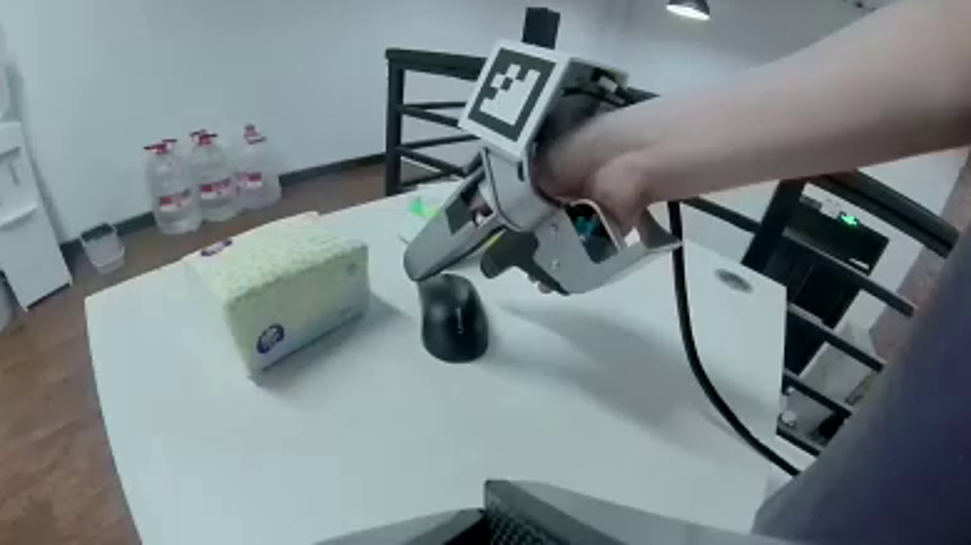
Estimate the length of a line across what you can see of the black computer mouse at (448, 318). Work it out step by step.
Actual span: about 5.8 cm
Edge pixels: (423, 320), (487, 316)
Apparent span = sqrt((487 - 423)^2 + (320 - 316)^2) = 64 px
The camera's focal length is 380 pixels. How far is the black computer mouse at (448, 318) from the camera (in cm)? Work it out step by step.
Distance = focal length * actual span / apparent span = 380 * 5.8 / 64 = 34.4 cm
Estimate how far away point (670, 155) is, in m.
0.18
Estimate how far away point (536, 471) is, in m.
0.25
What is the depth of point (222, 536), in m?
0.18
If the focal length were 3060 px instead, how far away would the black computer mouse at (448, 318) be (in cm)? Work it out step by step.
Distance = focal length * actual span / apparent span = 3060 * 5.8 / 64 = 277.3 cm
